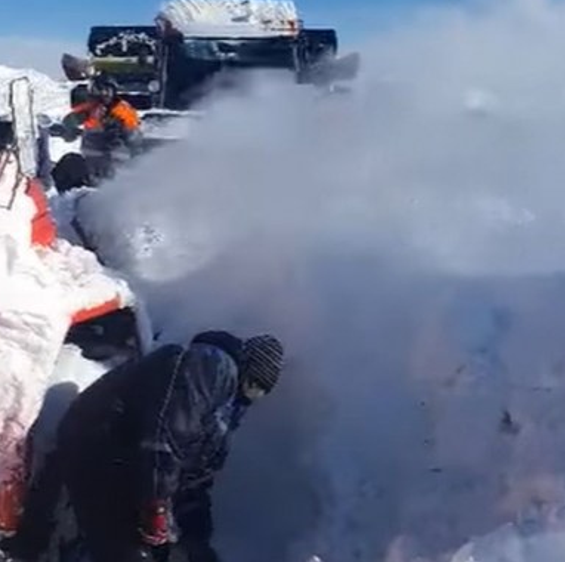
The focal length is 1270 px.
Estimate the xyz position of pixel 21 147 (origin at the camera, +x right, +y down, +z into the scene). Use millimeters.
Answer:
(-959, -492, 4631)

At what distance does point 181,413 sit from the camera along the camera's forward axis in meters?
4.32

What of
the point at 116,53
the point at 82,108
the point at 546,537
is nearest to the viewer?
the point at 546,537

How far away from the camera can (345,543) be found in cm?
504

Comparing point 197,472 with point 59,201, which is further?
point 59,201

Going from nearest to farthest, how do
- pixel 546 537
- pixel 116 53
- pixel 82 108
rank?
pixel 546 537 < pixel 116 53 < pixel 82 108

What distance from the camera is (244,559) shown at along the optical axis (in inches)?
205

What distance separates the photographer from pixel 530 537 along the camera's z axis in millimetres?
3932

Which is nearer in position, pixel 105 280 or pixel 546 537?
pixel 546 537

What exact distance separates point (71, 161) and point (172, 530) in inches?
123

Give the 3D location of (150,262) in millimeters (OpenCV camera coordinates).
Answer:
(-617, -86, 5902)

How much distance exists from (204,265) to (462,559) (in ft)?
7.73

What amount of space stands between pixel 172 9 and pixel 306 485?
7.20 feet

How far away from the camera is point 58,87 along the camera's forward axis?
479 cm

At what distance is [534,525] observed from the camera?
398 cm

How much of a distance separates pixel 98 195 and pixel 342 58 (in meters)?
2.67

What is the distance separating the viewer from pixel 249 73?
5338 millimetres

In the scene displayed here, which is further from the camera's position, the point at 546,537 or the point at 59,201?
the point at 59,201

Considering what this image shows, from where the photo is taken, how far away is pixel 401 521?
4992mm

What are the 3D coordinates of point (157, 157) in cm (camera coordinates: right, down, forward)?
(-63, -62, 640)

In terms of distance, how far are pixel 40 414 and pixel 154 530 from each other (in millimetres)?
582

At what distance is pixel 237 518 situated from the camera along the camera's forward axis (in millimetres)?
5327

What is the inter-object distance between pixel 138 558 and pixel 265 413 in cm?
128
